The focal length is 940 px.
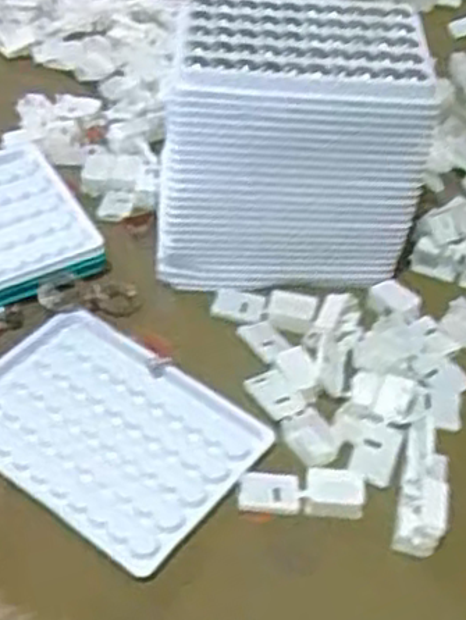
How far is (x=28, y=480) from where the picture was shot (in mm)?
418

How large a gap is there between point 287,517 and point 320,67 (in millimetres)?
211

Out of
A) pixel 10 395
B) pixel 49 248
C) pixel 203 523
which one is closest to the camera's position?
pixel 203 523

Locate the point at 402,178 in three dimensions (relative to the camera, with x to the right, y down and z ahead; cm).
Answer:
(8.7, -6.8, 48.0)

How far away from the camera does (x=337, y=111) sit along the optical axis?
45.6 centimetres

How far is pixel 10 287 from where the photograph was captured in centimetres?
48.5

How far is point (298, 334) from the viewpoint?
0.491m

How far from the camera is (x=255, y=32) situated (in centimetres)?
47.4

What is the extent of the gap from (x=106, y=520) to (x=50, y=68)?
1.240ft

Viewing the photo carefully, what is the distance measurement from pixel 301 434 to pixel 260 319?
0.260ft

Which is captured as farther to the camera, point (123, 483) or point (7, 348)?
point (7, 348)

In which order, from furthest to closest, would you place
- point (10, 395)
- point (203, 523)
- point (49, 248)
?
point (49, 248)
point (10, 395)
point (203, 523)

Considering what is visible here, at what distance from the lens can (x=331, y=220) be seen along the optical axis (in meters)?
0.493

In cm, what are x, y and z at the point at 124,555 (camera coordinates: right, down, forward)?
(-4.5, 10.1, 39.5)

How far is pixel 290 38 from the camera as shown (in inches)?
18.85

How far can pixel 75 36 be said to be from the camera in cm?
68.9

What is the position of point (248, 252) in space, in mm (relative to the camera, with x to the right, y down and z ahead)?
(8, -31, 503)

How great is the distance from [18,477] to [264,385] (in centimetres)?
12.1

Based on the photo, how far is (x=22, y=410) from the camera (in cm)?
44.2

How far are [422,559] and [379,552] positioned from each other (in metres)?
0.018

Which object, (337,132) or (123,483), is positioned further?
(337,132)

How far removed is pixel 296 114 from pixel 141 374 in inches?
5.84

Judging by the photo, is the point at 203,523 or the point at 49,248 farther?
the point at 49,248
